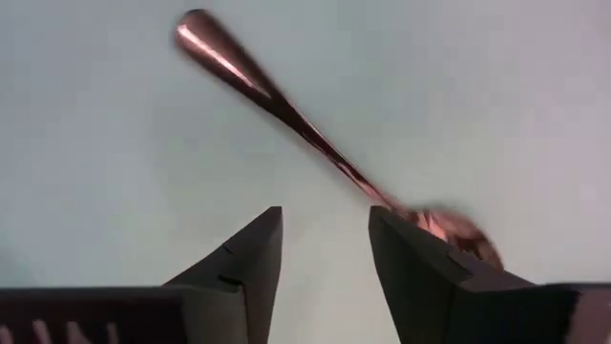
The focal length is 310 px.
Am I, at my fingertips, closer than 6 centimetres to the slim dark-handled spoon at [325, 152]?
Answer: Yes.
